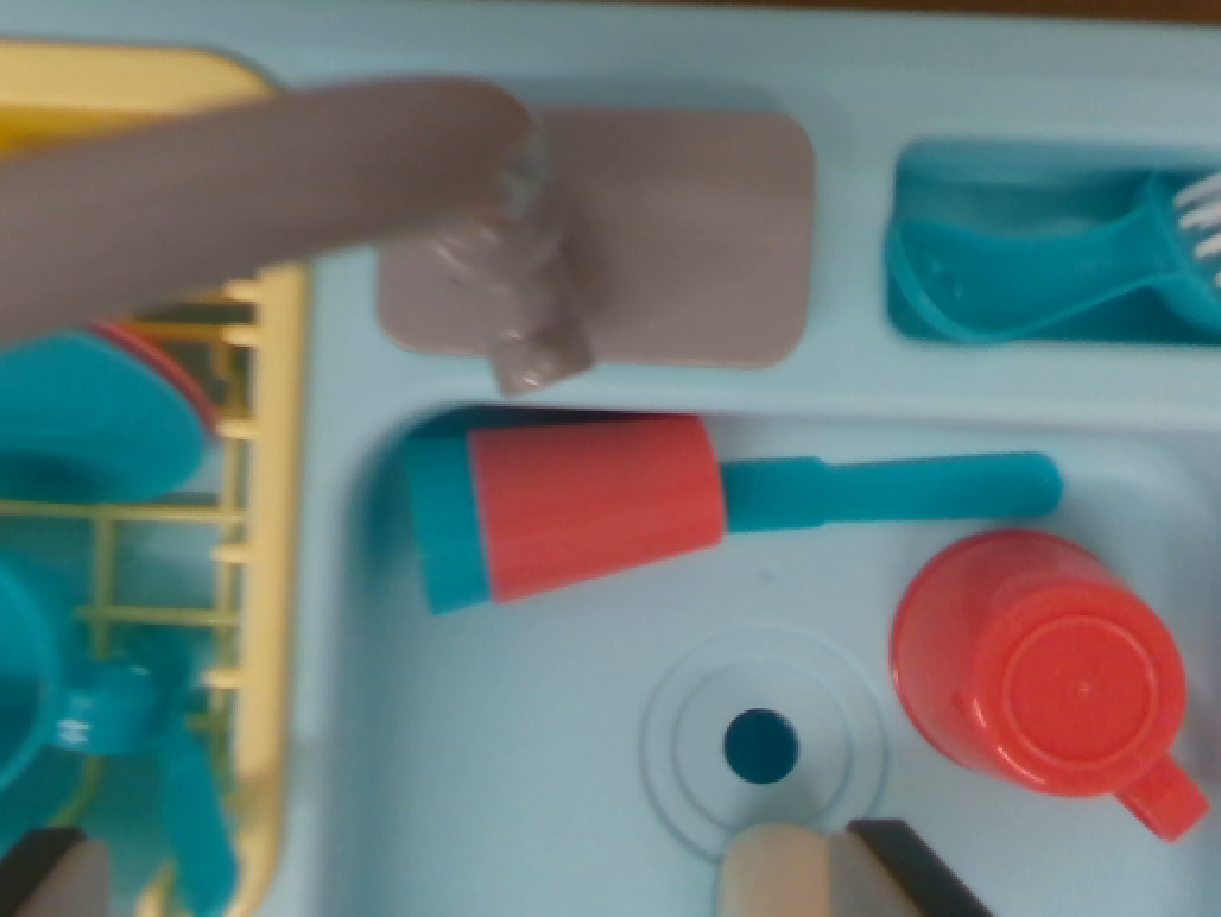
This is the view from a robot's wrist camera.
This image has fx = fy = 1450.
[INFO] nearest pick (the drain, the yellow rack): The yellow rack
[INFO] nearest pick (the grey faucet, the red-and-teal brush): The grey faucet
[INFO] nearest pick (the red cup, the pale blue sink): The red cup
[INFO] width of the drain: 2.3 inches
